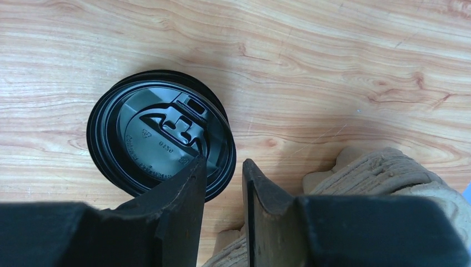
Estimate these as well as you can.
forward distance from the gripper tips along the gripper's axis to the round black lid ... 2.0 centimetres
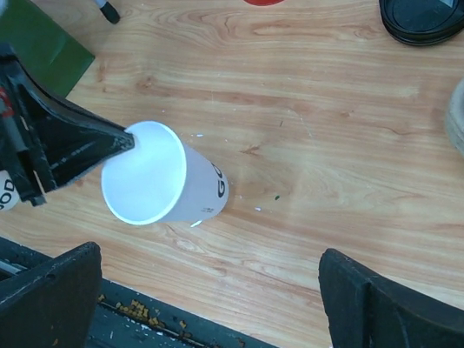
forward distance from the gripper tips along the gripper's axis to the lid at [423, 22] ... 29.7 centimetres
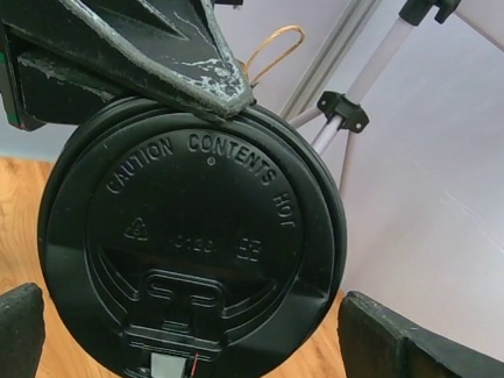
forward distance from the gripper tips along the gripper's axis to the lid ... 0.5 centimetres
